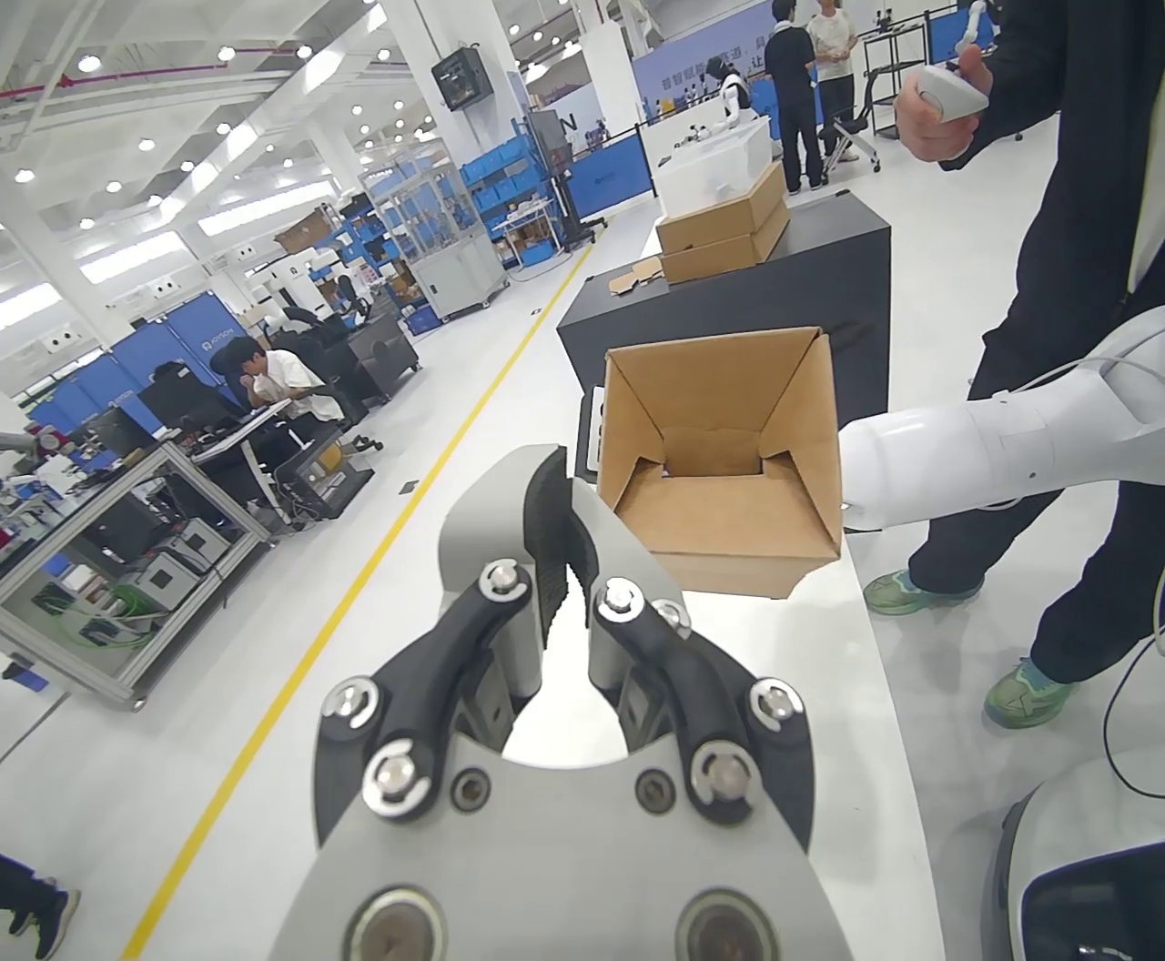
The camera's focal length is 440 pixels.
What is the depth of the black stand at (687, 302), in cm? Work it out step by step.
Real size ~ 74.0 cm
Edge pixels: (573, 300), (890, 306)
Size in pixels = sqrt((890 - 573)**2 + (306 - 300)**2) = 317 px
Depth = focal length * real size / size in pixels = 440 * 74.0 / 317 = 102.7 cm
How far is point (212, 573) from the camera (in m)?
2.53
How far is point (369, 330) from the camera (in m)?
4.10
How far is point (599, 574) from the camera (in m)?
0.10
